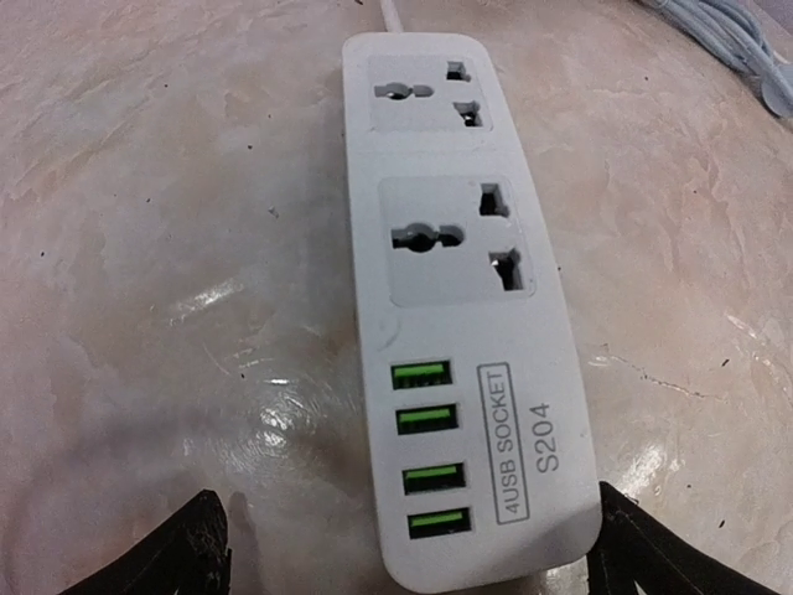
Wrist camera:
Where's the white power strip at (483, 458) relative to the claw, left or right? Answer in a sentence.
With the gripper as reference, the white power strip sits to the right.
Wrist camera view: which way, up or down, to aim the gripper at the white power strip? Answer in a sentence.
To aim directly at the white power strip, the end effector must shift, in its own camera frame, up.
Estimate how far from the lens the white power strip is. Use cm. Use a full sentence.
The distance from the camera to the white power strip comes out to 8.4 cm.
